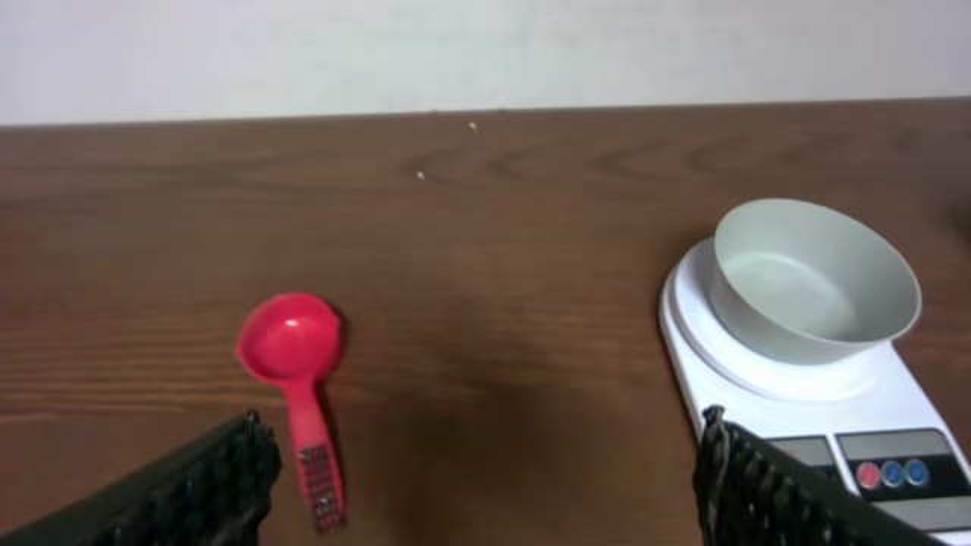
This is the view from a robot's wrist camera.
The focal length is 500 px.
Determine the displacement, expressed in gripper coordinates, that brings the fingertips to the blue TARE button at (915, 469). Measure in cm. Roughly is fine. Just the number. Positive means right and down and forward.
[25, 16, 14]
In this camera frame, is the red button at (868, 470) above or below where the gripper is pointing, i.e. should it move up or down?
down
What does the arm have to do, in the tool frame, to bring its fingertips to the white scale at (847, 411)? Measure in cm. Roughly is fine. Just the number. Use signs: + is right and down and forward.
[22, 14, 17]
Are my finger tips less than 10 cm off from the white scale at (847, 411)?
No
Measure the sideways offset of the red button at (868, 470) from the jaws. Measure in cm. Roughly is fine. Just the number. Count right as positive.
22
